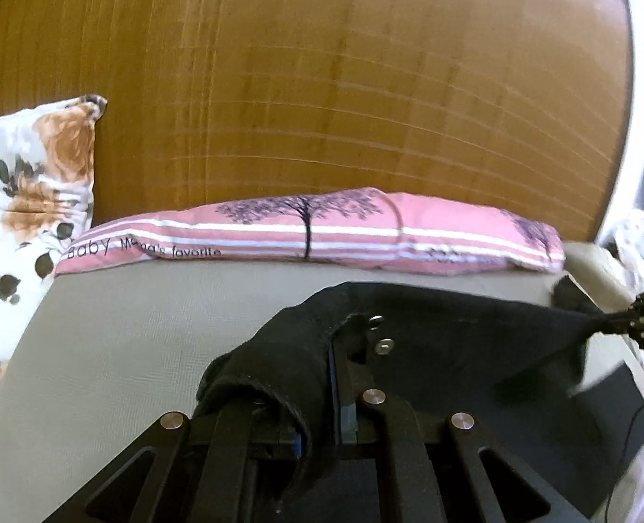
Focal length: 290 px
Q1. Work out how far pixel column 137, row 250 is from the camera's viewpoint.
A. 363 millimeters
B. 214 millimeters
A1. A

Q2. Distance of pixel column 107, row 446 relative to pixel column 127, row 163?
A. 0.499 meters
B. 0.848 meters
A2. A

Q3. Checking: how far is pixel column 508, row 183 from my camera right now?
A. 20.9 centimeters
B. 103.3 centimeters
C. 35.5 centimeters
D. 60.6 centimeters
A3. D

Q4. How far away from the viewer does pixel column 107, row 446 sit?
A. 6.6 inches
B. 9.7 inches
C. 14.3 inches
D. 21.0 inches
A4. A

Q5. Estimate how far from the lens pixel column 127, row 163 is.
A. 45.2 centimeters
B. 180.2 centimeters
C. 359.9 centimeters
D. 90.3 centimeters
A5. A

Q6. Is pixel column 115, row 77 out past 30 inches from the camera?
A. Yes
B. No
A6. B

